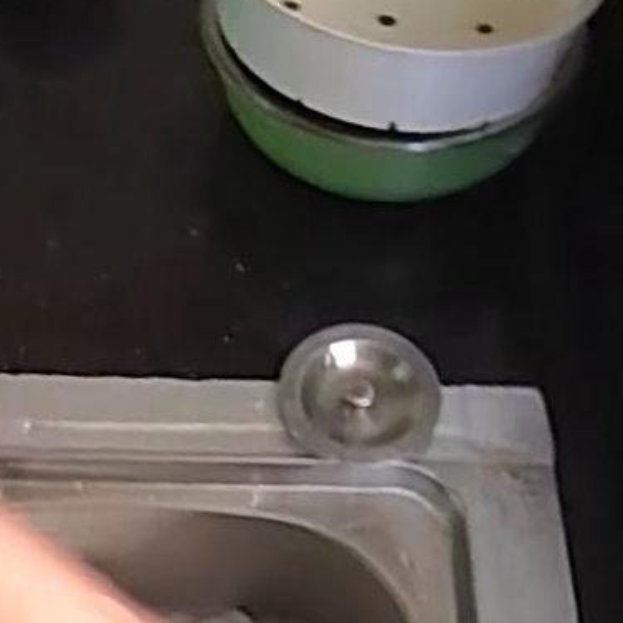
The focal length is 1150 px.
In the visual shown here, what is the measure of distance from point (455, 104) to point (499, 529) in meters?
0.226

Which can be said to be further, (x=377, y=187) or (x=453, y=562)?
(x=377, y=187)

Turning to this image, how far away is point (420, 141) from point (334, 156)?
0.055 meters

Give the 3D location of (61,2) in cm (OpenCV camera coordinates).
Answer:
(-20.8, -25.8, 93.5)

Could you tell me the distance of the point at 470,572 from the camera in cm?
60.7

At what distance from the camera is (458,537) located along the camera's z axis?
2.015ft

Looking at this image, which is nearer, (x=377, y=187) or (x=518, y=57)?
(x=518, y=57)

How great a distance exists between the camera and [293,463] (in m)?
0.638

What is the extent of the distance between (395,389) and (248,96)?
19.2 cm

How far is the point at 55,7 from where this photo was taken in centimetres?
93.5

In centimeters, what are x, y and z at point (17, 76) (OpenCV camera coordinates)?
(-24.3, -19.4, 92.5)

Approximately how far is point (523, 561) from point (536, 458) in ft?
0.191

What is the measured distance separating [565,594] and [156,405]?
235mm

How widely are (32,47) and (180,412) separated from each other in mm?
430

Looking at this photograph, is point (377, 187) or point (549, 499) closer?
point (549, 499)

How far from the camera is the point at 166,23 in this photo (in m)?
0.951

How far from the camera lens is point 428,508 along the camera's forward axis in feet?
2.050

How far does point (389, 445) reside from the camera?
630 mm

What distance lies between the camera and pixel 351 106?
0.632 m

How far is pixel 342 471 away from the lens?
63.9cm

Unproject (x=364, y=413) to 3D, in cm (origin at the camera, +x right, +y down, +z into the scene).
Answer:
(2.8, 5.6, 64.3)
